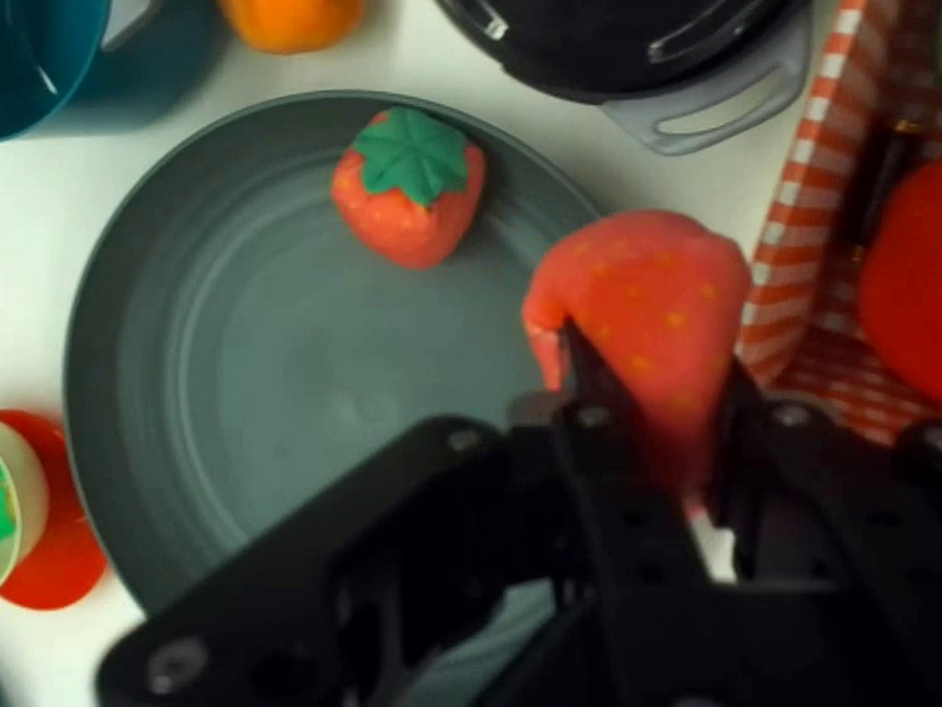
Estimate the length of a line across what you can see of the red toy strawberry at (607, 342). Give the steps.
Real size: about 3.7 cm
Opposite edges: (524, 325), (728, 368)
Size in the image = sqrt((728 - 524)^2 + (368 - 325)^2) = 208 px
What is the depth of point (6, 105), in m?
0.364
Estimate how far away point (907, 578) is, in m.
0.088
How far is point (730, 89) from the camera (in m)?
0.252
